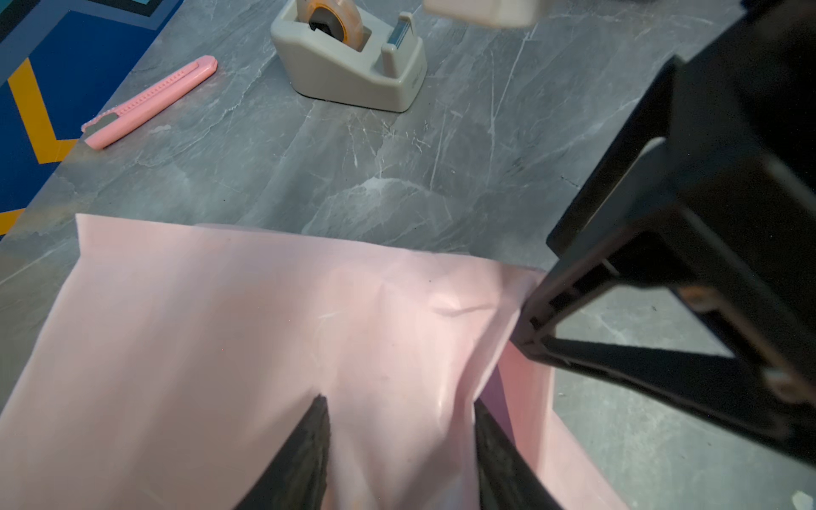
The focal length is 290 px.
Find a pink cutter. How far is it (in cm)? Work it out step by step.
Position in the image: (134, 112)
Edges: (84, 140), (217, 64)
Span in the image = √((217 − 84)² + (140 − 64)²) = 153 px
Real span ≈ 14.2 cm
Distance = focal length × real span / span in the image = 290 × 14.2 / 153 = 26.9 cm
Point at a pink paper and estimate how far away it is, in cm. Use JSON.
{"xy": [202, 328], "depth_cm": 11.3}
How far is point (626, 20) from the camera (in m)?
0.224
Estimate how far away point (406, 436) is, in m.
0.085
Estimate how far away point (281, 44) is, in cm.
22.2
